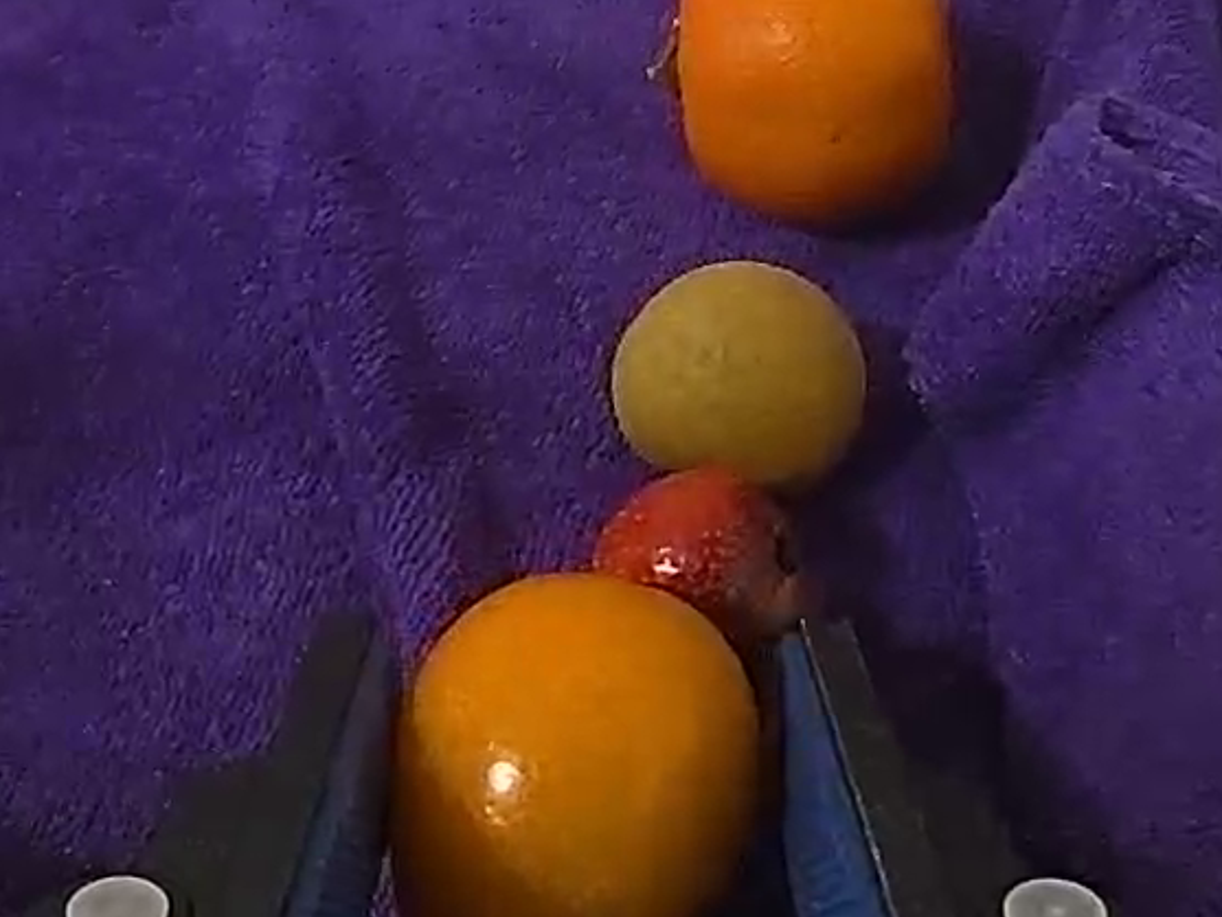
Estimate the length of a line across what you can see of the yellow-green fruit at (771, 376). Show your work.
Real size: about 2.7 cm
Endpoints: (616, 348), (865, 393)
Size in pixels = sqrt((865 - 616)^2 + (393 - 348)^2) = 253 px
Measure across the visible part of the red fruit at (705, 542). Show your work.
Real size: about 1.9 cm
Endpoints: (629, 502), (803, 595)
Size in pixels = sqrt((803 - 629)^2 + (595 - 502)^2) = 197 px
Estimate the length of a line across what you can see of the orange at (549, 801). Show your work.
Real size: about 2.8 cm
Endpoints: (394, 779), (748, 829)
Size in pixels = sqrt((748 - 394)^2 + (829 - 779)^2) = 358 px
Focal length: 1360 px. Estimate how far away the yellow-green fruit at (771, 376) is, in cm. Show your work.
Distance = focal length * real size / size in pixels = 1360 * 2.7 / 253 = 14.5 cm
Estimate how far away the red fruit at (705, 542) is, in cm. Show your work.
Distance = focal length * real size / size in pixels = 1360 * 1.9 / 197 = 13.1 cm
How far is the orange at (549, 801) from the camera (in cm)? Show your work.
Distance = focal length * real size / size in pixels = 1360 * 2.8 / 358 = 10.6 cm
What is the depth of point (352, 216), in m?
0.192
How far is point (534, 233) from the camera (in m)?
0.186
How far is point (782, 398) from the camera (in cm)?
14.1
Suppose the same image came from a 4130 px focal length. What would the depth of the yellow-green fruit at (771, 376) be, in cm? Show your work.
Distance = focal length * real size / size in pixels = 4130 * 2.7 / 253 = 44.1 cm
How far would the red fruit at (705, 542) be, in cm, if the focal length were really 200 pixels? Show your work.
Distance = focal length * real size / size in pixels = 200 * 1.9 / 197 = 1.9 cm
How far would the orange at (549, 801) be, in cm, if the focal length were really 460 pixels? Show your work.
Distance = focal length * real size / size in pixels = 460 * 2.8 / 358 = 3.6 cm
